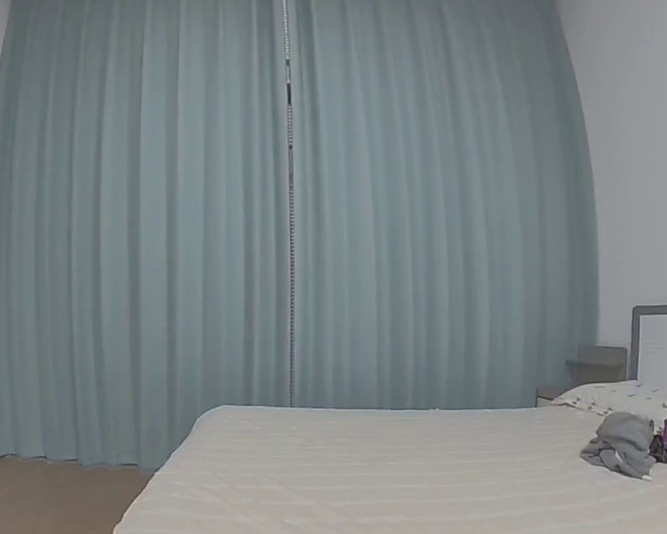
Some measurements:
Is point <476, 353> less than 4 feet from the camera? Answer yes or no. no
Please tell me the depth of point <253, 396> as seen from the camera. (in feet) 6.4 feet
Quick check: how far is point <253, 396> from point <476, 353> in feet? 3.7 feet
